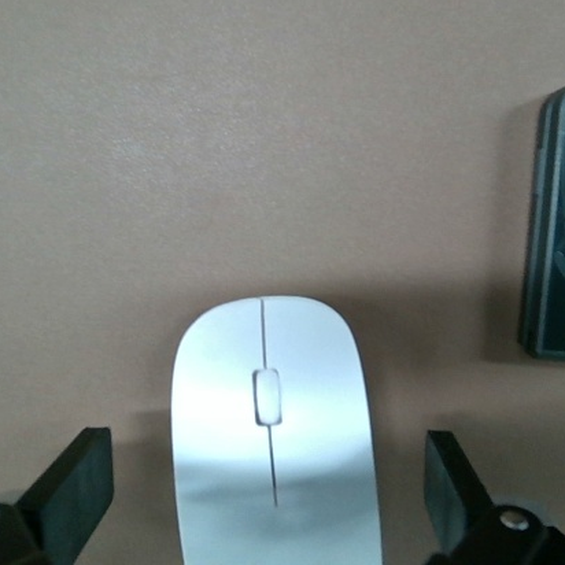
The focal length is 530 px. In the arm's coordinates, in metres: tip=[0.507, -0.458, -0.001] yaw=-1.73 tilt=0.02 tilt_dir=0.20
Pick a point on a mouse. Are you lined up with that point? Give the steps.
Mouse: at (269, 406)
Going straight down, the gripper lands at: (269, 442)
Offset right in the picture ~ 0.001 m
Offset up in the picture ~ 0.018 m
Picture right, in the arm's axes = (cos(yaw), sin(yaw)) = (cos(-1.73), sin(-1.73)) = (-0.159, -0.987)
Picture up, in the arm's axes = (-sin(yaw), cos(yaw)) = (0.987, -0.159)
Move = offset right * picture right + offset up * picture up = 0.001 * (-0.159, -0.987) + 0.018 * (0.987, -0.159) = (0.018, -0.004) m
Target = tip + move = (0.507, -0.458) + (0.018, -0.004) = (0.525, -0.462) m
Distance to move = sqrt(0.018**2 + (-0.004)**2) = 0.018 m
Lined up (within 0.02 m)? 0.018 < 0.02, so yes
